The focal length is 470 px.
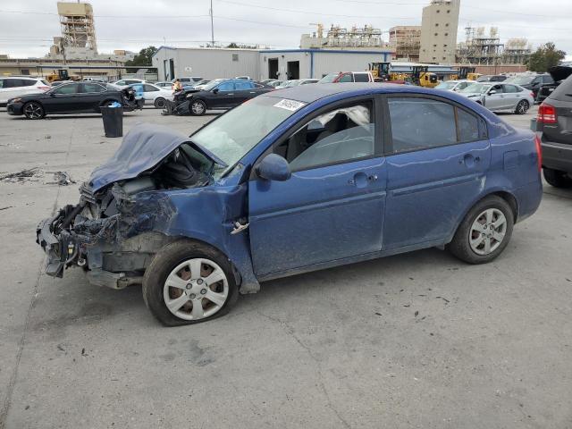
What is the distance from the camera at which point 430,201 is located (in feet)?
12.6

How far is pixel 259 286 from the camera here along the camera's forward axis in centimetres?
357

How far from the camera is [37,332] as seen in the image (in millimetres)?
3262

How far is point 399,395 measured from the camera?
8.60 feet

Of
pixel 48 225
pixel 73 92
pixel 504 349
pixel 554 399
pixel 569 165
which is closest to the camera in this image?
pixel 554 399

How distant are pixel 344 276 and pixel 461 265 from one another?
114 centimetres

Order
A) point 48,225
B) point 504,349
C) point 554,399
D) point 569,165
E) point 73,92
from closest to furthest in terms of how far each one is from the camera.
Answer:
1. point 554,399
2. point 504,349
3. point 48,225
4. point 569,165
5. point 73,92

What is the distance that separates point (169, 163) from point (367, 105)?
1.62 m

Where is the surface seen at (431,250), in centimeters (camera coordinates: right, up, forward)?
(146, -36, 468)

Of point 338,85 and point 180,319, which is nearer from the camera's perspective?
point 180,319

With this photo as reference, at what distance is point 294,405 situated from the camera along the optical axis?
8.40 feet

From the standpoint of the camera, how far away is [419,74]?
131 ft

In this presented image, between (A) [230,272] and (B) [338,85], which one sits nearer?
(A) [230,272]

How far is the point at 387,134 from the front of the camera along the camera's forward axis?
12.1 ft

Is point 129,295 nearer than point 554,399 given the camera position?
No

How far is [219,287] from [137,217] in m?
0.76

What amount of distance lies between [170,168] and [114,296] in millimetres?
1162

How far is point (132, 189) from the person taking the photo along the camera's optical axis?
10.8ft

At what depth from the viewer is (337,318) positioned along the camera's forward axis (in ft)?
11.2

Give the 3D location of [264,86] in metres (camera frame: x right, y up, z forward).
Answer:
(-1.11, 6.48, 23.50)

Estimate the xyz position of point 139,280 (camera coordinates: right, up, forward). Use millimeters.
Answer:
(-1042, -468, 3316)

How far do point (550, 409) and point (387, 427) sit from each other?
0.91 meters

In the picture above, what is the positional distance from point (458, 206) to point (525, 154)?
921 millimetres
